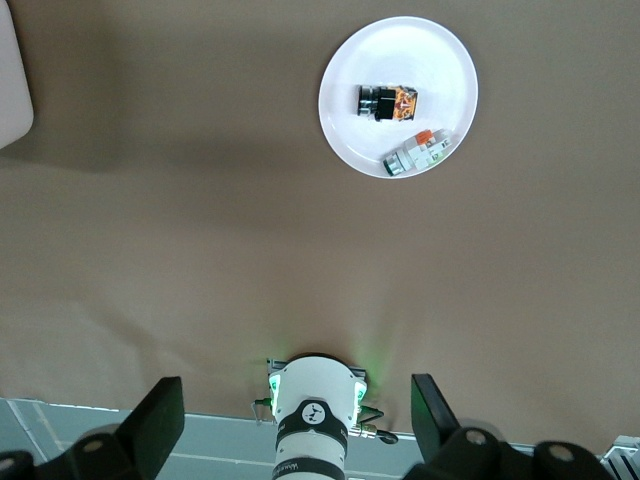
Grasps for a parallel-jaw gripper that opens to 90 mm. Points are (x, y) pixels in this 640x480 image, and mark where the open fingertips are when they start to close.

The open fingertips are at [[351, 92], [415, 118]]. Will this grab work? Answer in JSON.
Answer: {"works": true}

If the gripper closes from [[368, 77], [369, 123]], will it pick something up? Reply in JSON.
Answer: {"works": true}

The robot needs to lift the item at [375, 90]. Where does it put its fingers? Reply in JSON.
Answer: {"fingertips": [[383, 126], [389, 76]]}

